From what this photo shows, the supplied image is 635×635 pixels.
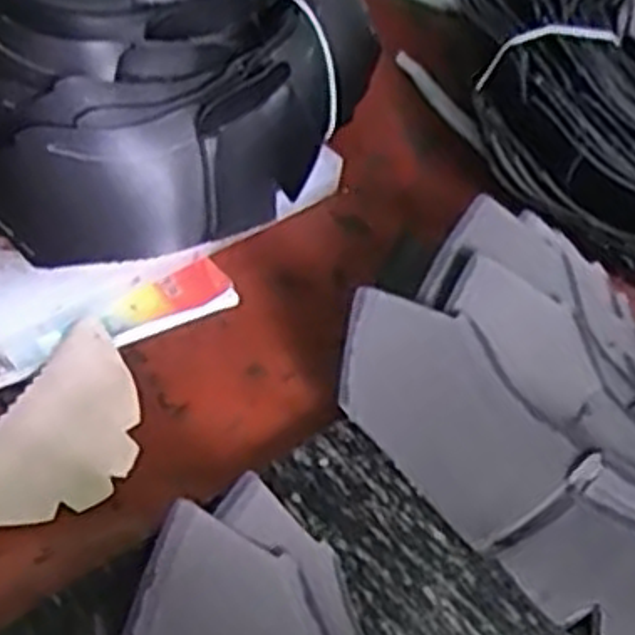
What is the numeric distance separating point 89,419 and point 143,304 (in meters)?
0.09

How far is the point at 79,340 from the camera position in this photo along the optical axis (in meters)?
0.53

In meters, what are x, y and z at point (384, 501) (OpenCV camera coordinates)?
(0.031, 0.088, 0.478)

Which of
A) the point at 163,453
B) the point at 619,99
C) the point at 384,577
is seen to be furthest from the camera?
the point at 619,99

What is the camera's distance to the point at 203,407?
20.52 inches

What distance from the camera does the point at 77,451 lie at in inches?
18.75

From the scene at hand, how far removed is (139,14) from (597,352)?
1.010 ft

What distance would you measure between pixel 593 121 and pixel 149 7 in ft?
0.85

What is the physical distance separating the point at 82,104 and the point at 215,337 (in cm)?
14.7

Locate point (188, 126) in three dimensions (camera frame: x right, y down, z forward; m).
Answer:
(-0.068, -0.099, 0.513)

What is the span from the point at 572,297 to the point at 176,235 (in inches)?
8.14

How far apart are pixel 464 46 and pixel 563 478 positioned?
38.0 centimetres

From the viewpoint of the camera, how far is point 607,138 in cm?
57.9

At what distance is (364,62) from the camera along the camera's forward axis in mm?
634

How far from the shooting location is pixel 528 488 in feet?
1.53

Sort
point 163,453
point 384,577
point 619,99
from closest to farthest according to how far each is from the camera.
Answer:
point 384,577 < point 163,453 < point 619,99

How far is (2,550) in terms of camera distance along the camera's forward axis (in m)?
0.44

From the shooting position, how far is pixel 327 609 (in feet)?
1.30

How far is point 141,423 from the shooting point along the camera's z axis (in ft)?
1.65

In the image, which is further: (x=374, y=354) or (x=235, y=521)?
(x=374, y=354)

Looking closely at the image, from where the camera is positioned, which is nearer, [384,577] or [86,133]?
[384,577]

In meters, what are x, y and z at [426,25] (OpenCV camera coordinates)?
(0.081, -0.222, 0.768)
